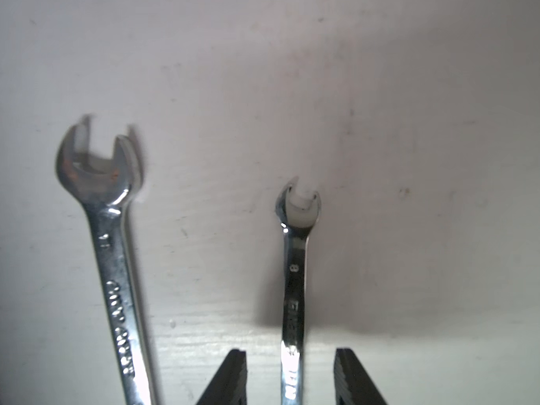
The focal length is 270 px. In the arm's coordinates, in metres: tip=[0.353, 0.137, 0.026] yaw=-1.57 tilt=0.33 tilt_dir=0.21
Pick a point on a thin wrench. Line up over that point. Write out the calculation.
Thin wrench: pixel (294, 271)
Going straight down, the gripper lands at: (288, 342)
Error right in the picture ≈ 0.002 m
Error up in the picture ≈ 0.029 m
Picture right, in the arm's axes = (cos(yaw), sin(yaw)) = (cos(-1.57), sin(-1.57)) = (0.001, -1.000)
Picture up, in the arm's axes = (-sin(yaw), cos(yaw)) = (1.000, 0.001)
Move = error right × picture right + error up × picture up = 0.002 × (0.001, -1.000) + 0.029 × (1.000, 0.001) = (0.029, -0.002) m
New position = tip + move = (0.353, 0.137) + (0.029, -0.002) = (0.382, 0.135) m
Length of the move = √(0.029² + (-0.002)²) = 0.029 m
Already lined up (within 0.02 m)? 0.029 ≥ 0.02, so no
